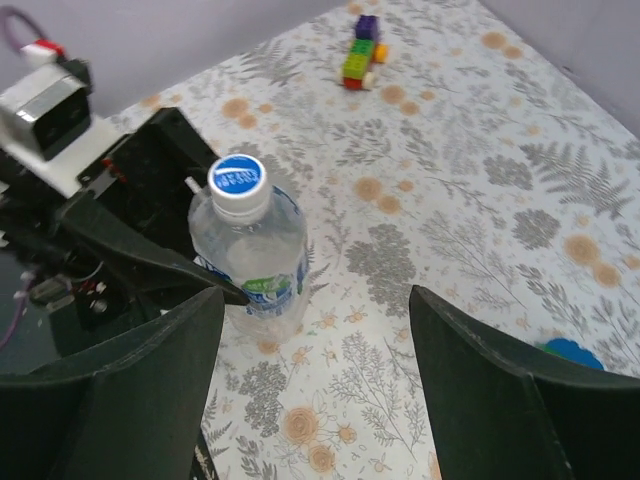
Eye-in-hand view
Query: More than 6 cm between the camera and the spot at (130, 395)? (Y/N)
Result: Y.
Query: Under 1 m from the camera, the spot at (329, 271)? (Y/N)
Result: Y.
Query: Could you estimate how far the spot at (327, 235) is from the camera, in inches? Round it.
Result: Close to 22 in.
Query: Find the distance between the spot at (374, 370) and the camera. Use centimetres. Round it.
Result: 47 cm.
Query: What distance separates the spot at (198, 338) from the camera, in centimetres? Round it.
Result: It's 12 cm away.
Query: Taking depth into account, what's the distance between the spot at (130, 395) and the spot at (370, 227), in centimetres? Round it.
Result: Close to 48 cm.
